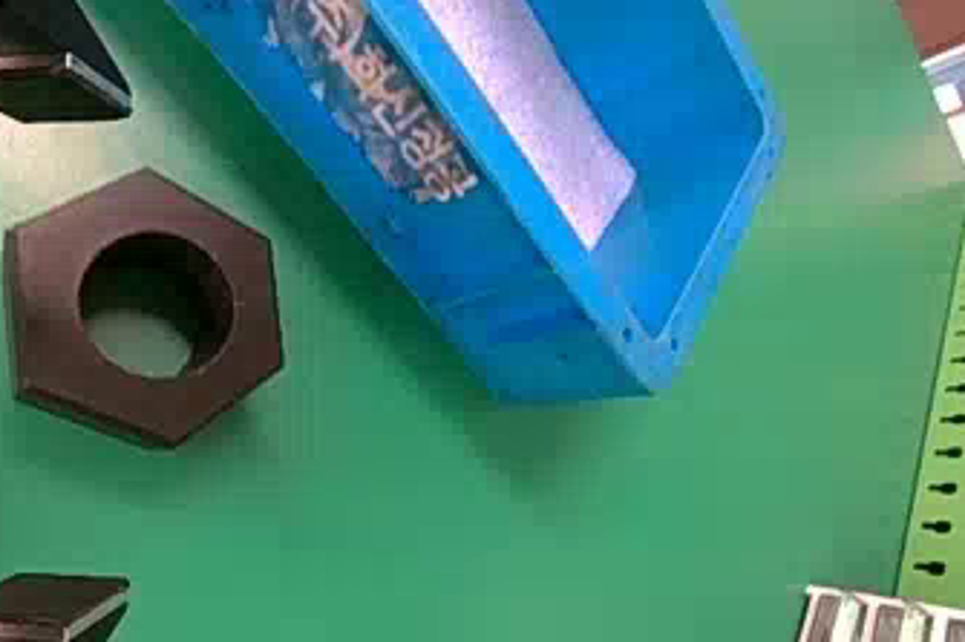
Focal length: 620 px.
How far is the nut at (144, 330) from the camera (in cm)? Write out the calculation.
Actual span ≈ 9.0 cm
Opposite edges: (130, 178), (156, 444)
Span in the image = sqrt((156 - 130)^2 + (444 - 178)^2) = 267 px
Depth = focal length * actual span / span in the image = 620 * 9.0 / 267 = 20.9 cm
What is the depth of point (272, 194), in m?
0.295
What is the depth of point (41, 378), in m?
0.188
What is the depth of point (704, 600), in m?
0.447
